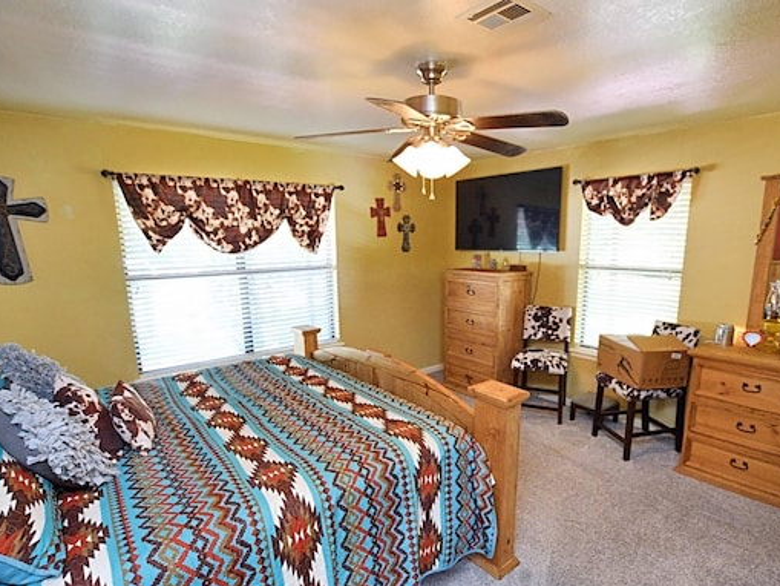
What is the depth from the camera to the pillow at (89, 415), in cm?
166.0
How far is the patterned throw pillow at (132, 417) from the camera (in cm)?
173.3
